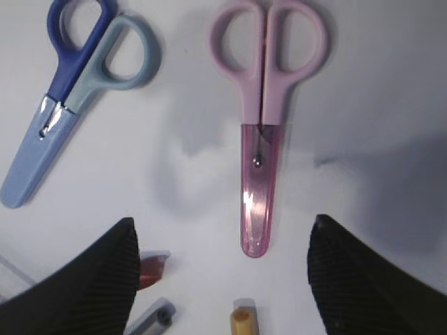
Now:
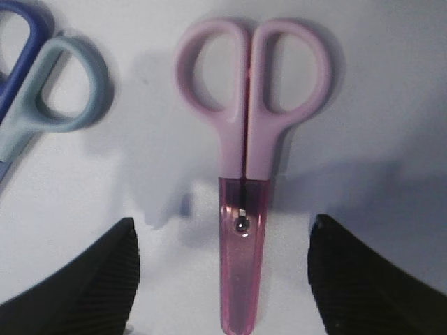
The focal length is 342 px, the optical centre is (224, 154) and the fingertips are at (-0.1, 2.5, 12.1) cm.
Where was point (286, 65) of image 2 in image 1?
[293, 35]
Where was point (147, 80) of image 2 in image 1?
[187, 49]
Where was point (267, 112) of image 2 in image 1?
[278, 71]
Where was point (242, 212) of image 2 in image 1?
[259, 152]
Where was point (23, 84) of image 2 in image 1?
[93, 53]
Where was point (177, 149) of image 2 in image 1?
[208, 102]
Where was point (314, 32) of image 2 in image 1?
[314, 9]
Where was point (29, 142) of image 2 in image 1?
[94, 99]
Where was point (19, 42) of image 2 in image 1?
[90, 22]
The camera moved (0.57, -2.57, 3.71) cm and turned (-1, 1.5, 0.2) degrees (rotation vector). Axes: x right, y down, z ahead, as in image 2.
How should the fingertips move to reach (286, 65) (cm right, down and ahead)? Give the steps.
Match in image 1: (293, 35)
Lens distortion: small
With the camera's turn undone = (293, 35) rotated by (1, -1.5, -0.2) degrees = (284, 29)
Parallax in y = 29 - 65 = -36 px
Pixels from centre = 29 - 154 = -125 px
Depth = (focal length * move down - pixels from centre * move ahead) / parallax = (342 * (-2.57) - (-125) * 3.71) / (-36) = (-878.94 - (-463.75)) / (-36) = -415.19 / (-36) = 11.5 cm
Right of the camera = (x - centre x) * depth / focal length = (286 - 224) * 11.5 / 342 = 2.1 cm
Down from the camera = (y - centre y) * depth / focal length = (65 - 154) * 11.5 / 342 = -3.0 cm
From the fingertips = (right, down, depth) - fingertips = (2.1, -3.0, 11.5) - (-0.1, 2.5, 12.1) = (2.2, -5.5, -0.6) cm
Is that point where the fingertips would close? no
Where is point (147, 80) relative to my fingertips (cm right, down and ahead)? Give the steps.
Match in image 1: (187, 49)
Lens distortion: small
With the camera's turn undone = (187, 49) rotated by (1, -1.5, -0.2) degrees = (177, 42)
Parallax in y = 42 - 80 = -38 px
Pixels from centre = 42 - 154 = -112 px
Depth = (focal length * move down - pixels from centre * move ahead) / parallax = (342 * (-2.57) - (-112) * 3.71) / (-38) = (-878.94 - (-415.52)) / (-38) = -463.42 / (-38) = 12.2 cm
Right of the camera = (x - centre x) * depth / focal length = (147 - 224) * 12.2 / 342 = -2.7 cm
Down from the camera = (y - centre y) * depth / focal length = (80 - 154) * 12.2 / 342 = -2.6 cm
From the fingertips = (right, down, depth) - fingertips = (-2.7, -2.6, 12.2) - (-0.1, 2.5, 12.1) = (-2.6, -5.1, 0.1) cm
Is that point where the fingertips would close? no
